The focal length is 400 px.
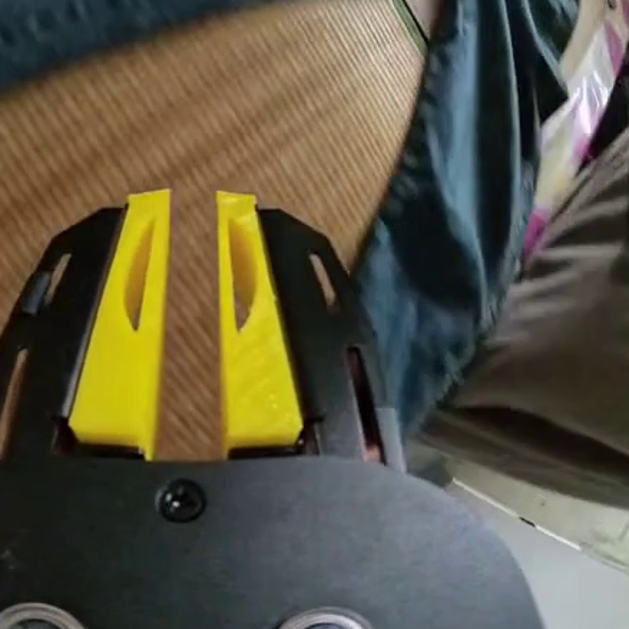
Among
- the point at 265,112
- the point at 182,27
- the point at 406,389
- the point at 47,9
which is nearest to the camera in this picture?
the point at 47,9

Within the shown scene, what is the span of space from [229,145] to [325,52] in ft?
0.452

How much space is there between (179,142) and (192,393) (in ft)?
0.665

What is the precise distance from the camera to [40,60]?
7.71 inches

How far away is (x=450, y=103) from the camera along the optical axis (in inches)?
16.56

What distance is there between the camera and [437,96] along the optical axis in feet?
1.350

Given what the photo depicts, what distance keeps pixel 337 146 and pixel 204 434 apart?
0.279 m

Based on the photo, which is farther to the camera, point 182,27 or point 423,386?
point 423,386

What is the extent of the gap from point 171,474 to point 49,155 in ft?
0.871

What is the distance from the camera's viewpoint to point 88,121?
230 millimetres

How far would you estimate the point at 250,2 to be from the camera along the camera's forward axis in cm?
27.1

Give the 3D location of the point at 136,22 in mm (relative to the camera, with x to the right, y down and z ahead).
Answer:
(-124, -215, 224)

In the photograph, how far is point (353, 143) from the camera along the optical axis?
358 mm

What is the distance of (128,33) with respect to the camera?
225 mm

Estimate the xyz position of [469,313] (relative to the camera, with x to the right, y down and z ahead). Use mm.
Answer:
(183, 6, 480)

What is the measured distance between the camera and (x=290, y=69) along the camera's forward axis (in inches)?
12.08

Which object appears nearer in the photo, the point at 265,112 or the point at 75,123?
the point at 75,123

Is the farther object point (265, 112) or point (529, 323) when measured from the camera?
point (529, 323)

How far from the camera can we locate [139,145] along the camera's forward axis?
0.256m

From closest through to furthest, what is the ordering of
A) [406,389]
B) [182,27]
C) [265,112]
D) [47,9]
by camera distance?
[47,9] → [182,27] → [265,112] → [406,389]

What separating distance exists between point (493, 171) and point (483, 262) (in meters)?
0.116

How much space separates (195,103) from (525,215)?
0.491 meters

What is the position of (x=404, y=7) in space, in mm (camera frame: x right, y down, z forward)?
(130, -336, 381)
